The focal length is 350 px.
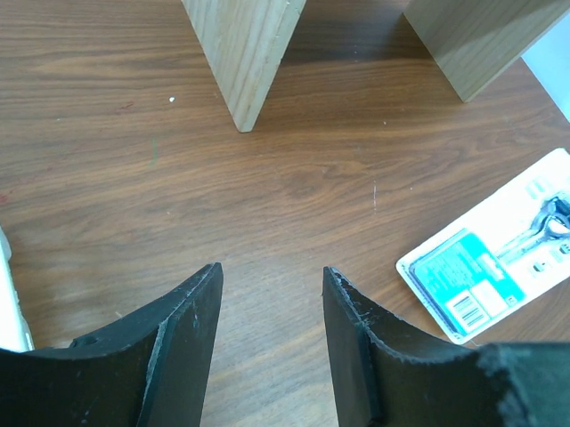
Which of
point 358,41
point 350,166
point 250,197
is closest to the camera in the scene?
point 250,197

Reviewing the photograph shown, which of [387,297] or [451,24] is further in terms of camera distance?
[451,24]

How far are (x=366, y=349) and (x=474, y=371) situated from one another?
0.036 metres

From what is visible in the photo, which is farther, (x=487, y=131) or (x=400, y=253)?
(x=487, y=131)

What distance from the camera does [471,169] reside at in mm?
483

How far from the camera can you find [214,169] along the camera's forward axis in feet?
1.108

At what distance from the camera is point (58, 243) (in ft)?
0.864

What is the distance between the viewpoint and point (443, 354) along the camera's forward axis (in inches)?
2.47

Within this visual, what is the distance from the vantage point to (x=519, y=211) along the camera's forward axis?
33.2 centimetres

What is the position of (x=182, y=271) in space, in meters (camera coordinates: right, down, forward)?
(-0.090, 0.046, 0.287)

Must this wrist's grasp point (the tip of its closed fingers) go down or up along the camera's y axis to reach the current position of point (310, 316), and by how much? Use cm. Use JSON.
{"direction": "down", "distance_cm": 6.5}

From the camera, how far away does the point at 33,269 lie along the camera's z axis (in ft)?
0.821

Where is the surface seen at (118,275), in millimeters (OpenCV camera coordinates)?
(-135, 46, 269)

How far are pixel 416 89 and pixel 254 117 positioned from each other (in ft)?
0.959

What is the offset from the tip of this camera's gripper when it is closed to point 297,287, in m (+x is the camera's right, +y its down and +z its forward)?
(0.014, 0.041, 0.169)

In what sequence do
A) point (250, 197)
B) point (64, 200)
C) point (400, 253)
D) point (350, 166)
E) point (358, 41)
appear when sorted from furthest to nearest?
point (358, 41)
point (350, 166)
point (400, 253)
point (250, 197)
point (64, 200)

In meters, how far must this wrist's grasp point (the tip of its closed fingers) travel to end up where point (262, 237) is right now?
0.179

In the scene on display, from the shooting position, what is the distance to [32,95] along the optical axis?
303mm

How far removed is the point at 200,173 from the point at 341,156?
0.165m

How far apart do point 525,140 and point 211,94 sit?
0.508 metres

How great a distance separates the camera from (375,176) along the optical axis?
410mm

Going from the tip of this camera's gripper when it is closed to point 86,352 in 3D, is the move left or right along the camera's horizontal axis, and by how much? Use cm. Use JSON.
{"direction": "left", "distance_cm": 2.7}

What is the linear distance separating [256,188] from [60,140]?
6.92 inches

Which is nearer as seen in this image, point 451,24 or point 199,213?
point 199,213

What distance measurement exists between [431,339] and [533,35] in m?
0.533

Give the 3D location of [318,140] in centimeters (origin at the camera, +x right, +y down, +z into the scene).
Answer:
(3.2, -8.8, 40.2)

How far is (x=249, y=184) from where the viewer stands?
34.5 centimetres
